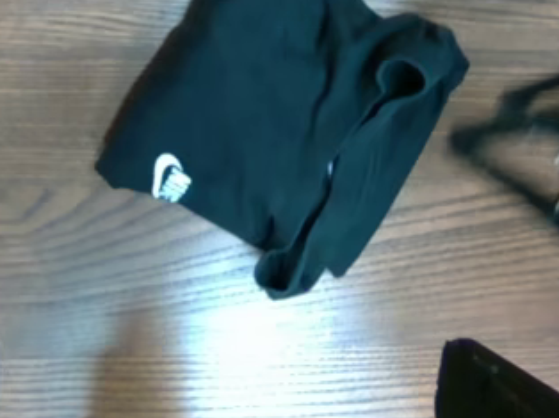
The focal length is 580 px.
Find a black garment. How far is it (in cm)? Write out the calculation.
Position in the image: (292, 89)
Endpoints: (170, 34), (397, 188)
Size in the image = √((397 − 170)² + (188 − 34)²) = 274 px
Real size ≈ 17.7 cm
Depth = focal length × real size ÷ size in the image = 580 × 17.7 ÷ 274 = 37.5 cm
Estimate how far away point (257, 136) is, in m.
0.371
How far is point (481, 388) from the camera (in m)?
0.080
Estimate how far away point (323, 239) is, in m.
0.383
